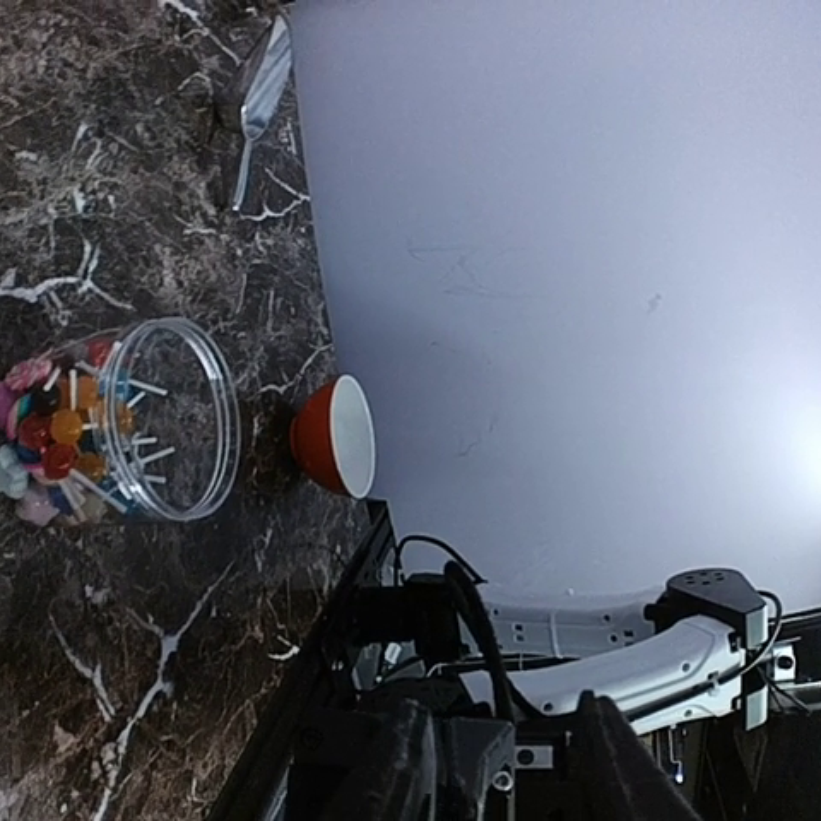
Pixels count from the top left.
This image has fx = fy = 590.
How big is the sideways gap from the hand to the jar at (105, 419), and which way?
14.0 cm to the left
